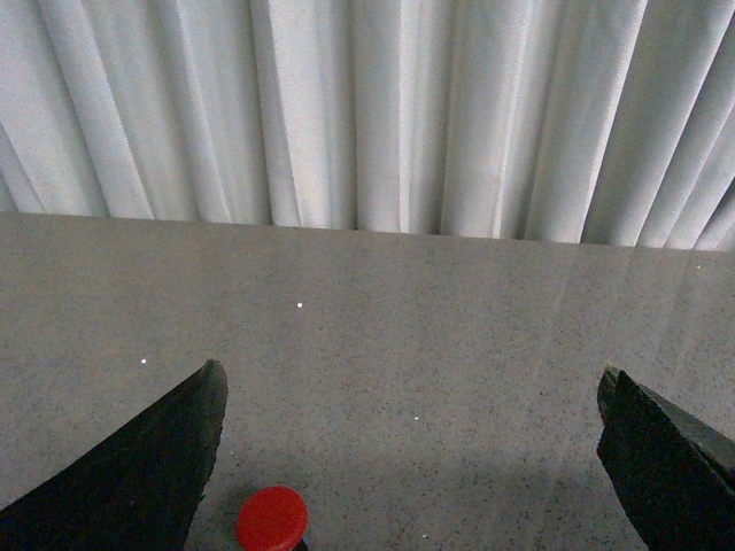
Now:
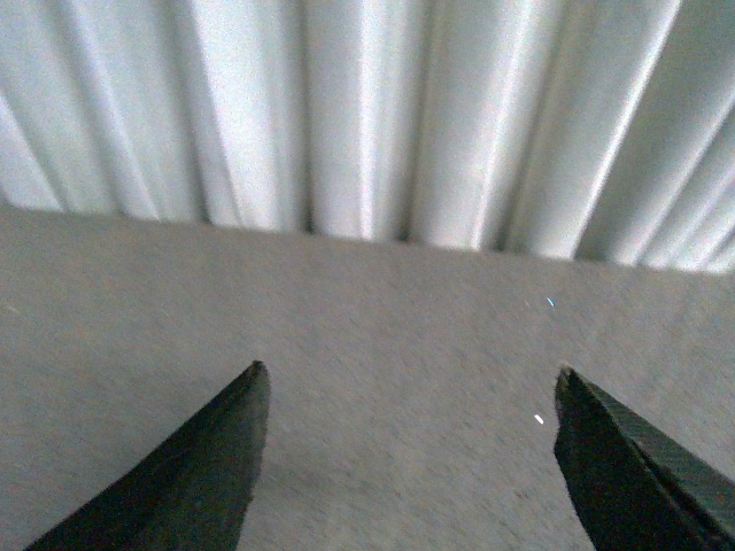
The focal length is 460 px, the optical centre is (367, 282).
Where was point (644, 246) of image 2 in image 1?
[641, 229]
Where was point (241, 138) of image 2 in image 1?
[302, 148]
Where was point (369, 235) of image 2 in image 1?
[406, 230]
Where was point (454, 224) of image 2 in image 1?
[477, 217]
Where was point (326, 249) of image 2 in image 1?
[370, 240]
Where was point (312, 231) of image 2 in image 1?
[358, 228]
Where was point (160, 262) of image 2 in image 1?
[234, 250]
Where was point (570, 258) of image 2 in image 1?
[579, 243]
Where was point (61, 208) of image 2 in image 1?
[154, 216]
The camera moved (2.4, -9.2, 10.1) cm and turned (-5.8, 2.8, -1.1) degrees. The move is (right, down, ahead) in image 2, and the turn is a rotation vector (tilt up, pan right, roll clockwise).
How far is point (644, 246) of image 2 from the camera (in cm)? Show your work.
Same point in image 1: (641, 229)
Lens distortion: small
With the camera's turn undone = (641, 229) rotated by (5.8, -2.8, 1.1) degrees = (617, 188)
Shift in y = 188 − 246 = -58 px
Pixels from centre = 188 − 282 = -94 px
Depth = (focal length × move down − pixels from centre × move ahead) ÷ shift = (460 × (-9.2) − (-94) × 10.1) ÷ (-58) = (-4232 − (-949.4)) ÷ (-58) = -3282.6 ÷ (-58) = 56.6 cm
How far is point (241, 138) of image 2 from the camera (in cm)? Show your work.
Same point in image 1: (302, 148)
Lens distortion: small
With the camera's turn undone = (302, 148) rotated by (5.8, -2.8, 1.1) degrees = (279, 93)
Shift in y = 93 − 138 = -45 px
Pixels from centre = 93 − 282 = -189 px
Depth = (focal length × move down − pixels from centre × move ahead) ÷ shift = (460 × (-9.2) − (-189) × 10.1) ÷ (-45) = (-4232 − (-1908.9)) ÷ (-45) = -2323.1 ÷ (-45) = 51.6 cm
